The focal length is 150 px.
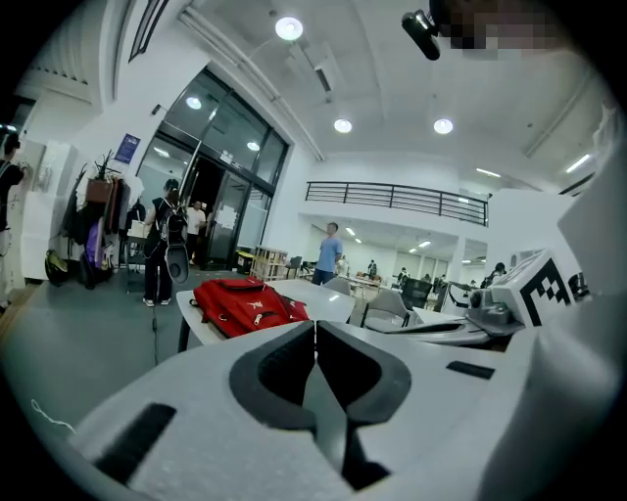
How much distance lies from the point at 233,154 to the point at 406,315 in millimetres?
4491

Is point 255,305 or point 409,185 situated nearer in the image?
point 255,305

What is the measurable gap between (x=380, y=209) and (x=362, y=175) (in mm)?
1338

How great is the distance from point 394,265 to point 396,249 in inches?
22.44

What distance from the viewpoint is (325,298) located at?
3.470 ft

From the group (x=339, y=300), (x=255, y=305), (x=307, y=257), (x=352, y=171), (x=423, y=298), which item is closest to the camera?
(x=255, y=305)

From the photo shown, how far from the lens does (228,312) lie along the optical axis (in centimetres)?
45.2

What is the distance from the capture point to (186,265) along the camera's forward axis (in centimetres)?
130.7

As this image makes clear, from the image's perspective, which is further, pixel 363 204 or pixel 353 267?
pixel 353 267

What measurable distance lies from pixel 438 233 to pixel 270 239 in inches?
188.40

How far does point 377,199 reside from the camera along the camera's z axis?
422.7cm

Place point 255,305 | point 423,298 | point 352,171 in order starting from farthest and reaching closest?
1. point 352,171
2. point 423,298
3. point 255,305

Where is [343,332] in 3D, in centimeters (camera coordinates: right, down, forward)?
(1.9, 5.3, 8.7)

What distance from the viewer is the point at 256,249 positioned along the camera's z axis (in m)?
3.23

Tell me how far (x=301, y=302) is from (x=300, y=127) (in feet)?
16.00

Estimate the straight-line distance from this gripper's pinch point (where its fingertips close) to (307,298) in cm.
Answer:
89.9

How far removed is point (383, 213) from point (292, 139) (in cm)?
364.4

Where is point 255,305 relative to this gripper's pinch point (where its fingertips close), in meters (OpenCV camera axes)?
(-0.223, 0.155, 0.401)

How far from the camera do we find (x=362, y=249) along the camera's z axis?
16.973 ft

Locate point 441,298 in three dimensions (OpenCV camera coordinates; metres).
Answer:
(2.970, 1.143, 2.720)

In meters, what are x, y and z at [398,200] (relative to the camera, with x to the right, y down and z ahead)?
(2.541, -1.495, 3.967)

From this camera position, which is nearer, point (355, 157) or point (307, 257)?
point (355, 157)

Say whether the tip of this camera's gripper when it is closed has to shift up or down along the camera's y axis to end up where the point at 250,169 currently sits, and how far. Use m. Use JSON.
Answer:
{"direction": "up", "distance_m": 2.181}

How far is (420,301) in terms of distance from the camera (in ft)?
7.21

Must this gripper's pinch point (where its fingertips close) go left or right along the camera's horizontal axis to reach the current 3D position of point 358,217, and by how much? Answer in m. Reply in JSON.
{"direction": "right", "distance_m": 1.374}

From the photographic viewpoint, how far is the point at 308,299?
945mm

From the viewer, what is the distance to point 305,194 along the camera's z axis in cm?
522.1
